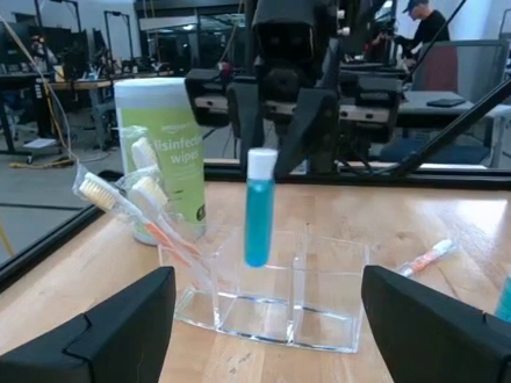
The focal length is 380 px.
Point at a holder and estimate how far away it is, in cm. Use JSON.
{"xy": [289, 303], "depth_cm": 39.0}
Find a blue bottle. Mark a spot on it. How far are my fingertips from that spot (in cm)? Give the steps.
Where the fingertips would meet: pixel (267, 278), depth ≈ 11.0 cm
Blue bottle: pixel (264, 157), depth ≈ 27.7 cm
Ahead = object depth - fingertip depth = 27.7 - 11.0 = 16.7 cm
Right of the fingertips ≈ 1.3 cm
Down from the fingertips ≈ -6.0 cm
Distance = sqrt(ahead^2 + right^2 + down^2) = sqrt(16.7^2 + 1.3^2 + (-6.0)^2) = 17.8 cm
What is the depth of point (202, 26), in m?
4.01
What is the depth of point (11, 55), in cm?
373.0
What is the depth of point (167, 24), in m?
4.03
